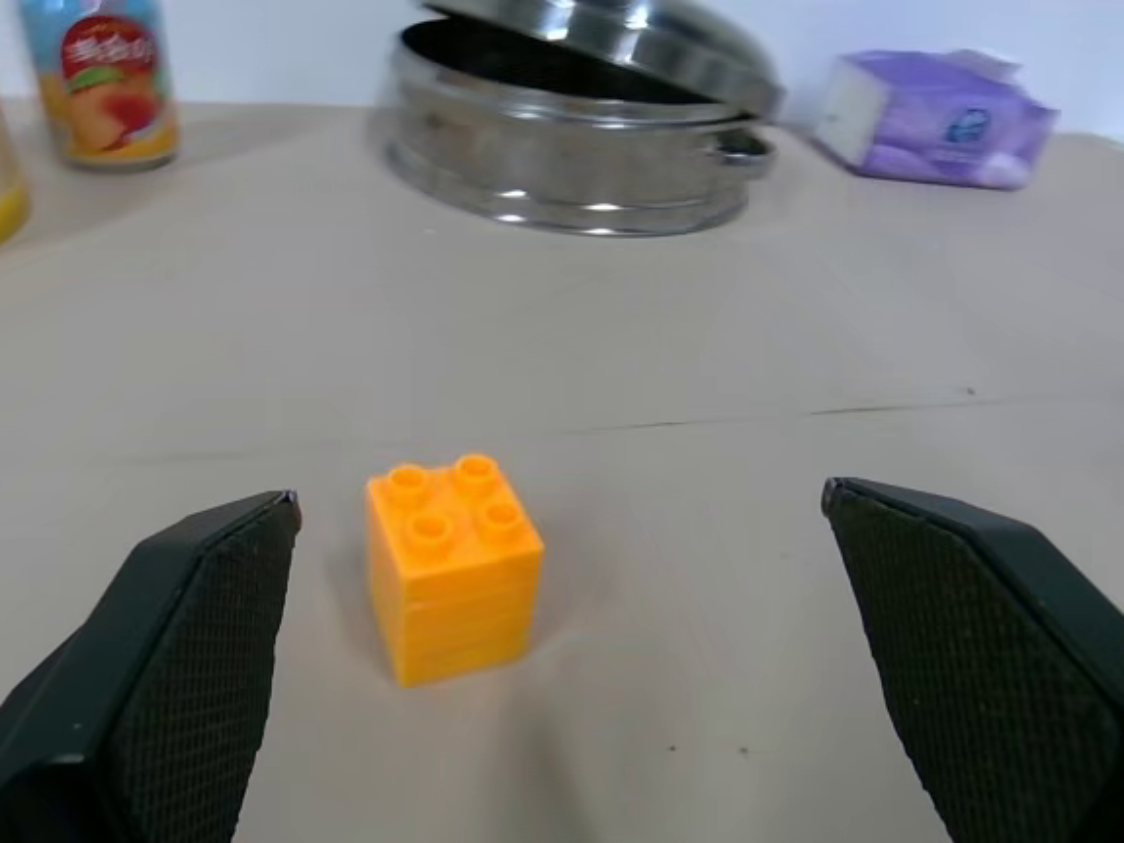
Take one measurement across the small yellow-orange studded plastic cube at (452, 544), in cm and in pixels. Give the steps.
True size ≈ 4.8 cm
Edges: (441, 466), (471, 672)
Size in the image = √((471 − 441)² + (672 − 466)²) = 208 px
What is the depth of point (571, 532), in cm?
21.7
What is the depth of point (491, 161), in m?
0.375
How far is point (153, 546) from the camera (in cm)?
7.7
